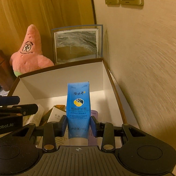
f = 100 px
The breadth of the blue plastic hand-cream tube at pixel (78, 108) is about 3.7 cm.
